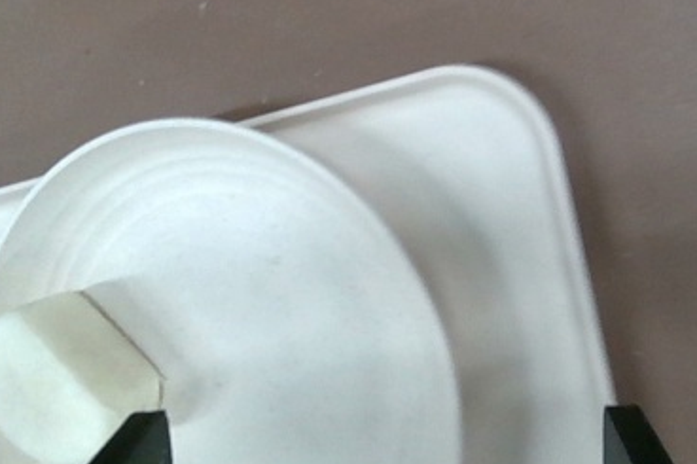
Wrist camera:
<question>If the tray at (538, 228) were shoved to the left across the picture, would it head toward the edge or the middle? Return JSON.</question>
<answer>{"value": "the middle"}</answer>
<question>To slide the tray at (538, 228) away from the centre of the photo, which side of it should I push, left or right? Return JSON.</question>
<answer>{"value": "left"}</answer>
